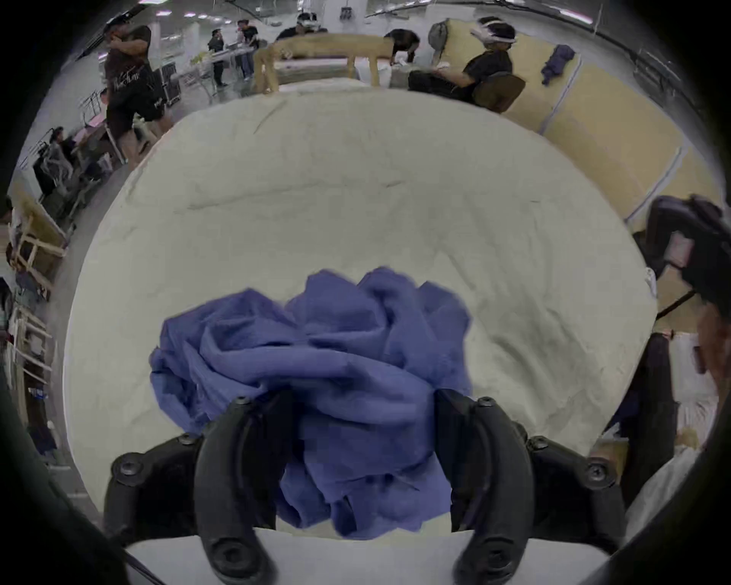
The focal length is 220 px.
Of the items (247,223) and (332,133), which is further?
(332,133)

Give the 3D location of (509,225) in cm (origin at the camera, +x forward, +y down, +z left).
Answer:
(26.9, -10.2, -21.5)

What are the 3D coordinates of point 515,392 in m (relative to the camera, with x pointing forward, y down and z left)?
(0.167, 0.098, -0.147)

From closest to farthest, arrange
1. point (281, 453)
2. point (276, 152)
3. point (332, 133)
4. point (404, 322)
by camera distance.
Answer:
1. point (281, 453)
2. point (404, 322)
3. point (276, 152)
4. point (332, 133)

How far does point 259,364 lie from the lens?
0.254 feet

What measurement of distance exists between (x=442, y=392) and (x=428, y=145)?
429mm

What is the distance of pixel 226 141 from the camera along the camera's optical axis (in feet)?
0.999

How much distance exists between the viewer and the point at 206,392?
0.254 feet

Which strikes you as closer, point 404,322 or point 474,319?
point 404,322

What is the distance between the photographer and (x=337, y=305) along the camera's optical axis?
4.00 inches

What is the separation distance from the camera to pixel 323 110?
389mm

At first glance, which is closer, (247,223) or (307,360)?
(307,360)

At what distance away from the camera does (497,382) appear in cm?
17.0

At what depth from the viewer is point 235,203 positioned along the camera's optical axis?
22.8cm

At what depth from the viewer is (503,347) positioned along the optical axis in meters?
0.186

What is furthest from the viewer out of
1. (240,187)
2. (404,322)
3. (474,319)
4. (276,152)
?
(276,152)

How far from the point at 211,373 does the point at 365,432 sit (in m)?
0.074

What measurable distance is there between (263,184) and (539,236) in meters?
0.426

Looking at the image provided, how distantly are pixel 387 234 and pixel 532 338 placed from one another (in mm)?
203

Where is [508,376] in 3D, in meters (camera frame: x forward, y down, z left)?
(0.173, 0.082, -0.141)

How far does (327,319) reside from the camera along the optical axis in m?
0.101

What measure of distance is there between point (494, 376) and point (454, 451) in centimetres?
14.2

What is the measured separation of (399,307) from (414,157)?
12.76 inches
